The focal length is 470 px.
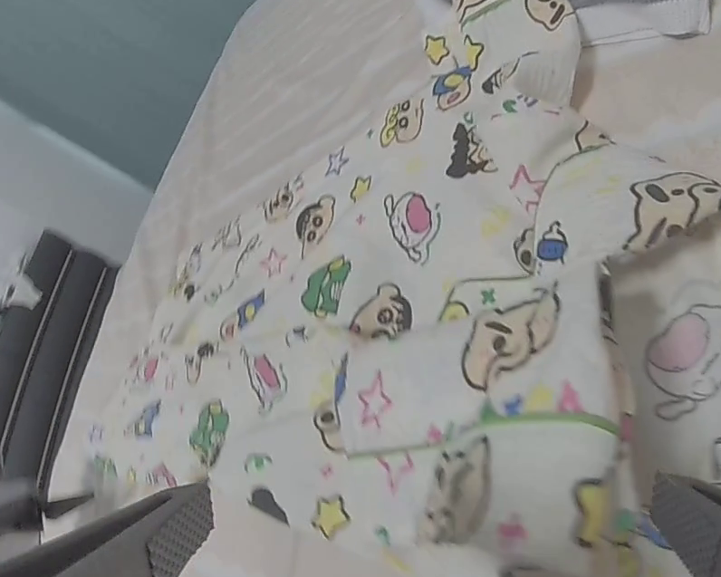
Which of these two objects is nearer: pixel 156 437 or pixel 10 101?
pixel 156 437

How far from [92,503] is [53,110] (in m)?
2.071

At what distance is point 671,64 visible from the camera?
20.1 cm

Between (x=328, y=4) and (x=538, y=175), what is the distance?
25.64 inches

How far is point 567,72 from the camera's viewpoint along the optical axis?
0.730 ft

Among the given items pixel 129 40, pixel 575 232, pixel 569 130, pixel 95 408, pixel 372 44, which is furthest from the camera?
pixel 129 40

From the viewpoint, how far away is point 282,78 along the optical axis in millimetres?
667

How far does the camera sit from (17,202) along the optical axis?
188.9 cm

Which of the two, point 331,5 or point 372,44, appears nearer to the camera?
point 372,44

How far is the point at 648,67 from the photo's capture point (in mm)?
211

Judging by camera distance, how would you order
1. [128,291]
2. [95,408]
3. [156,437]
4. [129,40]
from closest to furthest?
[156,437], [95,408], [128,291], [129,40]

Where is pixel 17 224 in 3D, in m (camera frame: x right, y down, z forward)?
(-1.588, -0.268, 1.912)

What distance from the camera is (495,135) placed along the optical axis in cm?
21.6

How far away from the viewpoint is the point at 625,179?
0.166 meters

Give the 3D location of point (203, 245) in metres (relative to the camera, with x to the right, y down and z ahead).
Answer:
(-0.190, -0.051, 0.557)

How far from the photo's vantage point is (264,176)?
1.737 ft

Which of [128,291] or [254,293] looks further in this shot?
[128,291]

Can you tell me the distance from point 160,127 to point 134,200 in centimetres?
47.9

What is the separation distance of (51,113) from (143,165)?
0.515 m

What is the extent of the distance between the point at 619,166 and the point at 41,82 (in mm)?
2362

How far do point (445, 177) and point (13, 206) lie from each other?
229.8 centimetres

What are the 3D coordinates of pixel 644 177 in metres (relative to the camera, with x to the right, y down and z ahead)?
(0.111, -0.043, 0.160)

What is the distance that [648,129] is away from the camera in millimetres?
199
